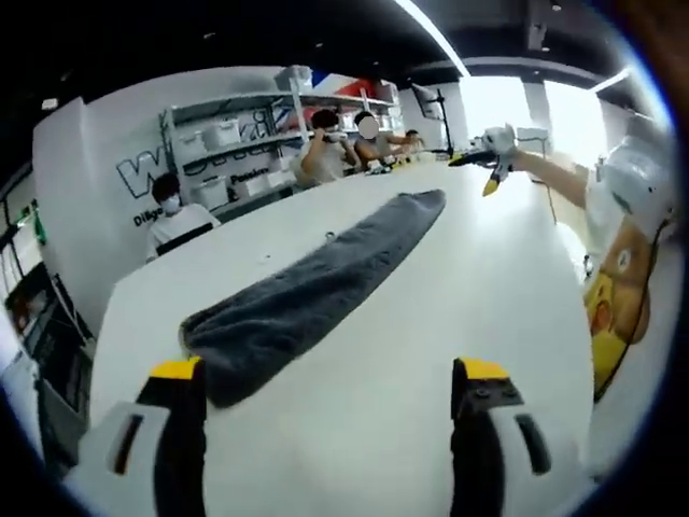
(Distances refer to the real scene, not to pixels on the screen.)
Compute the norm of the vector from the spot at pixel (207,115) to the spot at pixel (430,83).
The distance is about 550.1 cm.

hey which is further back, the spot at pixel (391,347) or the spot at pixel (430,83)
The spot at pixel (430,83) is the farther one.

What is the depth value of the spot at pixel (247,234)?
The depth is 70.8 cm.

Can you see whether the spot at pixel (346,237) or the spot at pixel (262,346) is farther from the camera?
The spot at pixel (346,237) is further away.

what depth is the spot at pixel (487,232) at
Estimated at 41.6 cm.

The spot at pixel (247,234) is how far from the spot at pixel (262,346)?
I get 56.4 cm.

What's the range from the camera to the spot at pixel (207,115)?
Approximately 191.3 cm.

